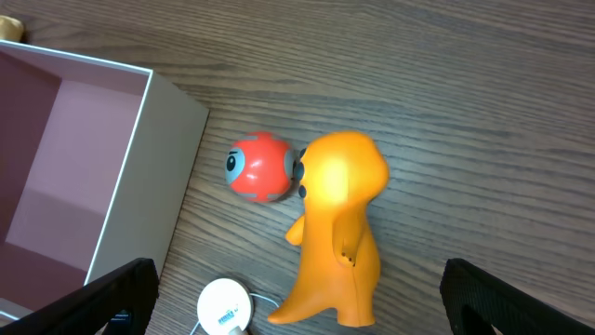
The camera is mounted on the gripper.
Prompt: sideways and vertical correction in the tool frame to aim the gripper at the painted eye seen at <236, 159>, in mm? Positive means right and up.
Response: [-46, -21]

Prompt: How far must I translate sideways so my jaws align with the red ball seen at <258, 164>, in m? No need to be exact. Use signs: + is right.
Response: -0.03

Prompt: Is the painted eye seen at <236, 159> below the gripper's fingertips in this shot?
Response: no

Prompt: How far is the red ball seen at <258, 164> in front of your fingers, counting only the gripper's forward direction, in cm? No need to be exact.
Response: 14

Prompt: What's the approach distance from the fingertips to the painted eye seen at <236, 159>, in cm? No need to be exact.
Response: 14

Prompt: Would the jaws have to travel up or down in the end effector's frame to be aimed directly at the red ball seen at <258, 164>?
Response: down

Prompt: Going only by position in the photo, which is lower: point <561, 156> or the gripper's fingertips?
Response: the gripper's fingertips

